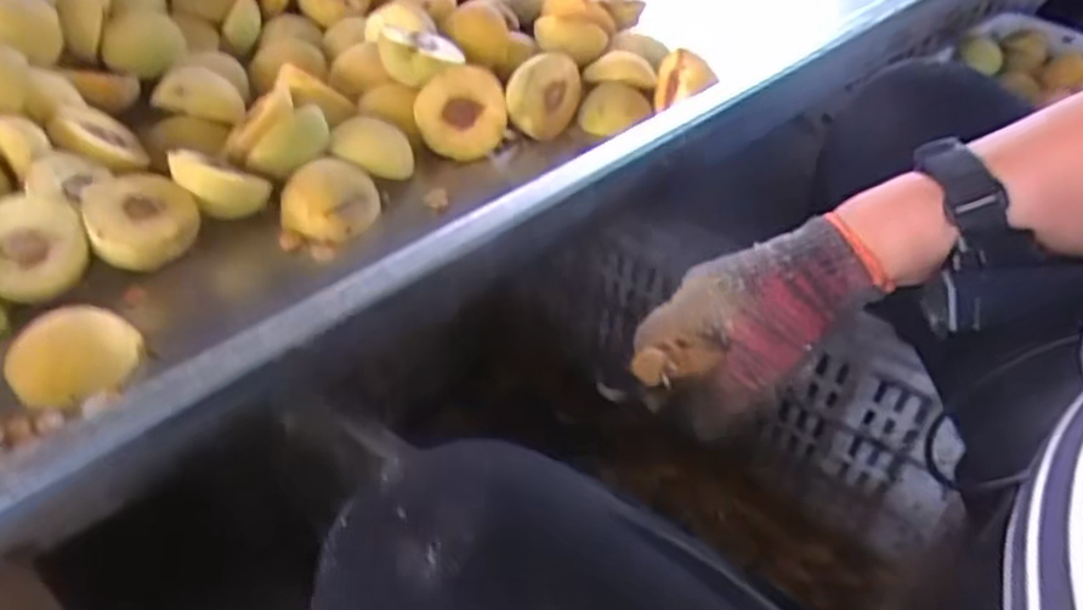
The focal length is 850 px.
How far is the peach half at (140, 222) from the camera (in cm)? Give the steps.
Edge pixels: (82, 221), (201, 221)
Actual size ≈ 7.1 cm
Size in pixels = 201 − 82 = 119 px
Depth = focal length × actual size / size in pixels = 850 × 7.1 / 119 = 50.7 cm
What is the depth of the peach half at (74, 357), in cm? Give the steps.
Edge pixels: (5, 355), (142, 355)
Actual size ≈ 7.1 cm
Size in pixels = 142 − 5 = 137 px
Depth = focal length × actual size / size in pixels = 850 × 7.1 / 137 = 44.1 cm
